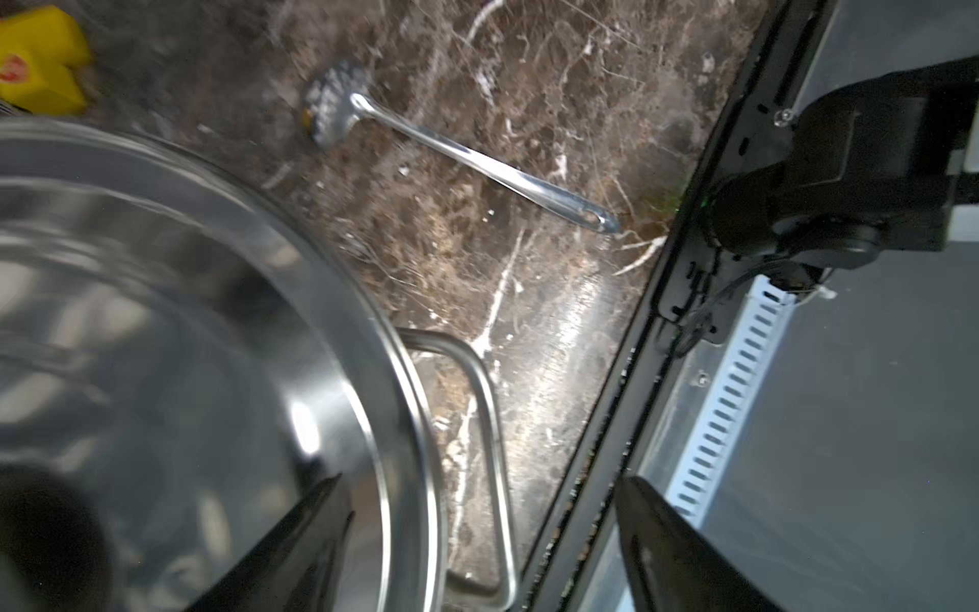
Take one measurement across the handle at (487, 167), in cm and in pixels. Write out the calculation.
Actual size ~ 24.2 cm
Edges: (353, 105), (621, 230)
Size in pixels = sqrt((621 - 353)**2 + (230 - 105)**2) = 296 px
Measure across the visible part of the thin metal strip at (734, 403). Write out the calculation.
Actual size ~ 4.3 cm
Edges: (708, 392), (749, 410)
Size in pixels = sqrt((749 - 708)**2 + (410 - 392)**2) = 45 px
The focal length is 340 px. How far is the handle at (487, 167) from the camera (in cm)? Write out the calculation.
Distance = focal length * actual size / size in pixels = 340 * 24.2 / 296 = 27.8 cm
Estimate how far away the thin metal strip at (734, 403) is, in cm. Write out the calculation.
Distance = focal length * actual size / size in pixels = 340 * 4.3 / 45 = 32.5 cm
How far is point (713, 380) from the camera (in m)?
0.307
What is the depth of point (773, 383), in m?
0.312
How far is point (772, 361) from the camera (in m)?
0.311
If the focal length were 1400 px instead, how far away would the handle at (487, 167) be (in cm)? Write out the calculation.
Distance = focal length * actual size / size in pixels = 1400 * 24.2 / 296 = 114.5 cm
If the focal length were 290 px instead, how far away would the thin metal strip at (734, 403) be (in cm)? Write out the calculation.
Distance = focal length * actual size / size in pixels = 290 * 4.3 / 45 = 27.7 cm
